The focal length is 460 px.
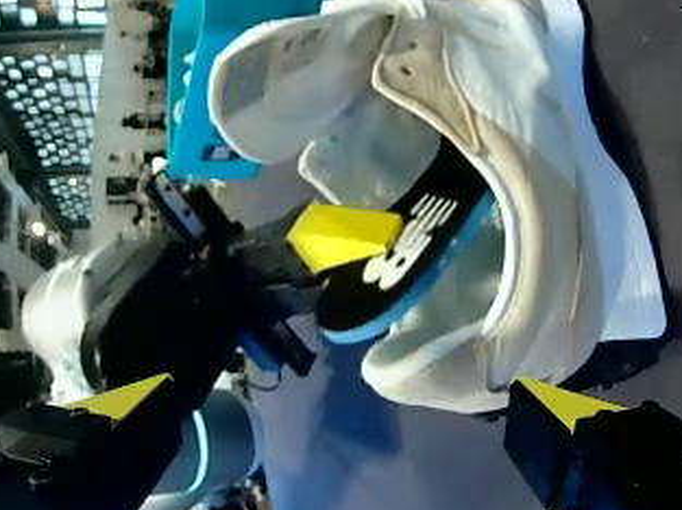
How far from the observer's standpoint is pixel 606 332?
159mm

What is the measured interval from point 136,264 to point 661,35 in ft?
0.92

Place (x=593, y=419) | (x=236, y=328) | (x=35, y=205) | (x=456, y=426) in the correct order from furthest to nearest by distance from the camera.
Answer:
(x=35, y=205), (x=456, y=426), (x=236, y=328), (x=593, y=419)

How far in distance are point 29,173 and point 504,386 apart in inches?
339.94

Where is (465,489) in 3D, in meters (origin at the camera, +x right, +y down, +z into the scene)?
(0.088, 0.170, 0.291)

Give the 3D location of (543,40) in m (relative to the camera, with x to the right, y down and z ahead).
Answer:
(0.089, -0.092, 0.170)

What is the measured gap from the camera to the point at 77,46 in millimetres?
6000

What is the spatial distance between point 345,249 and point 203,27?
29.5 centimetres

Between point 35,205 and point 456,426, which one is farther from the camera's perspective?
point 35,205

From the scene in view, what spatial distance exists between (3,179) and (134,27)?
3443 millimetres

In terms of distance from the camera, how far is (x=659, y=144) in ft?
0.52

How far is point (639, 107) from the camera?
0.534 feet

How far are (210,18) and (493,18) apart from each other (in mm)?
283

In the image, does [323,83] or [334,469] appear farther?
[334,469]

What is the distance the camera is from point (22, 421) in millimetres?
71

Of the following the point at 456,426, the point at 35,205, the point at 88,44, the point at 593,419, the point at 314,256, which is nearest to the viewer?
the point at 593,419

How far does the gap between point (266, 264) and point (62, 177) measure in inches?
325.76

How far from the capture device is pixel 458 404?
150mm

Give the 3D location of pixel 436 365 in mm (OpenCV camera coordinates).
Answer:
(30, 35, 141)

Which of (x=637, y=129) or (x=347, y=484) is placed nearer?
(x=637, y=129)

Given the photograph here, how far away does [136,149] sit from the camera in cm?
697.7

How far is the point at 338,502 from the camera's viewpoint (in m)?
0.51

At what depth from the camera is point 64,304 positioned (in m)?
0.28
